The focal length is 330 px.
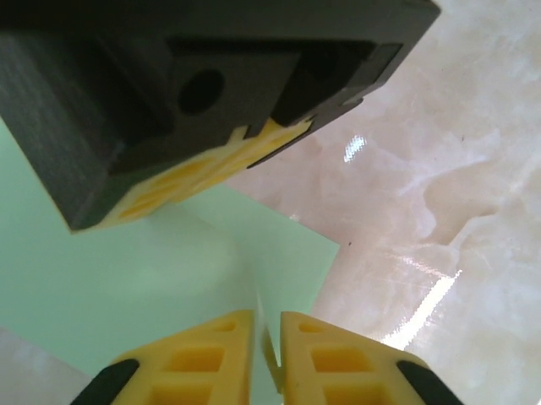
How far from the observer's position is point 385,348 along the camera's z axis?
2.71 inches

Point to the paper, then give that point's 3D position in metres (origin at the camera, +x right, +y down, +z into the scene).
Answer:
(127, 278), at (-0.060, 0.032, 0.144)

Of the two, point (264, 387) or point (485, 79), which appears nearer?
point (264, 387)

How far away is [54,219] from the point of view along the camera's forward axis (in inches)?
5.83

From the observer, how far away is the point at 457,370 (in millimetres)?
138

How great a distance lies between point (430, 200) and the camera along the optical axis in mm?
149

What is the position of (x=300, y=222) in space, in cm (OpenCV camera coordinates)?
(1.6, 0.7, 14.8)

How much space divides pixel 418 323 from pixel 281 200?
79mm

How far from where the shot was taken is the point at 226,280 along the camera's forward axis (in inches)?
5.66

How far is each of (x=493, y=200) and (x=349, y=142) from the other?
70 mm

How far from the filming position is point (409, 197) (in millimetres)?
149

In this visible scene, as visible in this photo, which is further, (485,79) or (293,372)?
(485,79)

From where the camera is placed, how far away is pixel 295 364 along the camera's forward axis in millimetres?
63

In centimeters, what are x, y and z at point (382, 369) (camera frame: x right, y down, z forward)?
(2.2, 3.0, 6.0)

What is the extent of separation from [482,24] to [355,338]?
172mm

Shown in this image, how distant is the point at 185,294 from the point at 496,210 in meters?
0.143

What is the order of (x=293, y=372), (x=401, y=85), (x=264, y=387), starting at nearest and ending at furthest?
(x=293, y=372), (x=264, y=387), (x=401, y=85)

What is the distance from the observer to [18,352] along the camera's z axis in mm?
139
